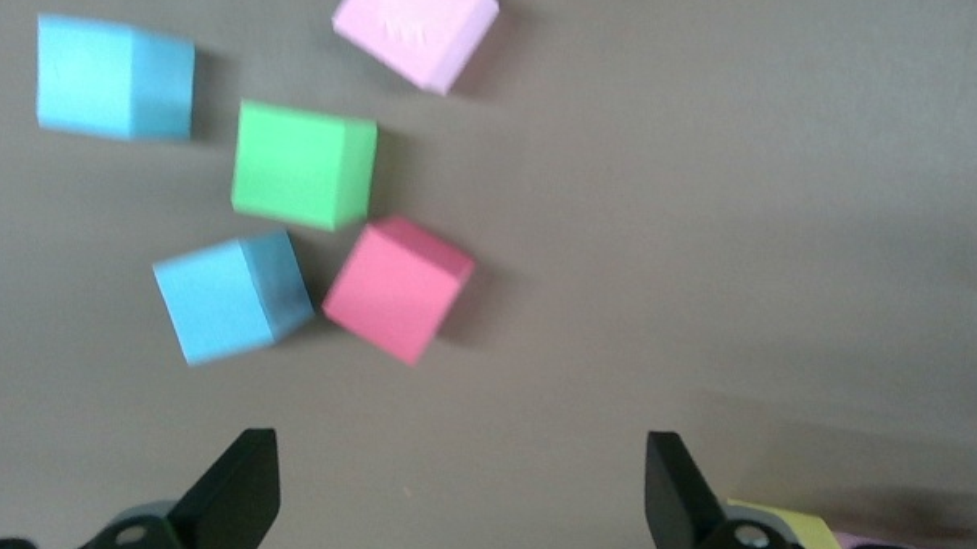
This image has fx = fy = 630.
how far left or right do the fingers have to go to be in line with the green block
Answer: Close to 3.9 inches to the left.
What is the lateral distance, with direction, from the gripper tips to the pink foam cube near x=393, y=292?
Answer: Should be 2.0 inches to the left.
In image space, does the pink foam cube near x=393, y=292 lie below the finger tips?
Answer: No.
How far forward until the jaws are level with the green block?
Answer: Around 7.6 inches to go.
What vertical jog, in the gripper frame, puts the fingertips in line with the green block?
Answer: A correction of 3.3 inches up.
